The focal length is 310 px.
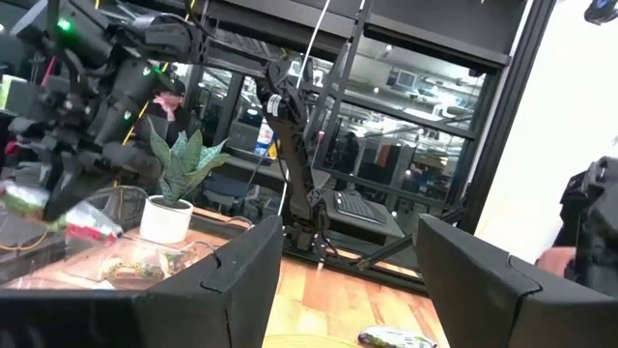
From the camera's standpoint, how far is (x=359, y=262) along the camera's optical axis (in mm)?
797

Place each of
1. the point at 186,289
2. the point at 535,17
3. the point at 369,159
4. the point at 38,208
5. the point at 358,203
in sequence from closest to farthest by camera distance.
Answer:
the point at 186,289 < the point at 38,208 < the point at 535,17 < the point at 358,203 < the point at 369,159

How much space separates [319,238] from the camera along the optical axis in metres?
0.798

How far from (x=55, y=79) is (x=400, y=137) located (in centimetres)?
295.7

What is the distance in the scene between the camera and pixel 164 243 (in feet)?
2.098

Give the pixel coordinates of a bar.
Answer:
(92, 230)

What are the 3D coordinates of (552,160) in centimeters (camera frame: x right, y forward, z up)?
(57.7, 74.0, 3.9)

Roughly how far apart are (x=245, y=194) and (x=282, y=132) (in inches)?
19.70

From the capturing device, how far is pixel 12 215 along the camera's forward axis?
395 millimetres

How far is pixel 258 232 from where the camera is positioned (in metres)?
0.090

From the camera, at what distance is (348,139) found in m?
3.069

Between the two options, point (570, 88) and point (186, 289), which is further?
point (570, 88)

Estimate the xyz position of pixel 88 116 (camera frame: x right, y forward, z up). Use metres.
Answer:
(-0.234, 0.324, 0.064)

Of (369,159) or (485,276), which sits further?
(369,159)

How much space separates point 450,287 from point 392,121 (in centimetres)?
308.8

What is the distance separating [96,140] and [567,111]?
3.030 feet

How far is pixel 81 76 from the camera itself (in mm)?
316

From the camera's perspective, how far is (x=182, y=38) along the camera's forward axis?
385 mm
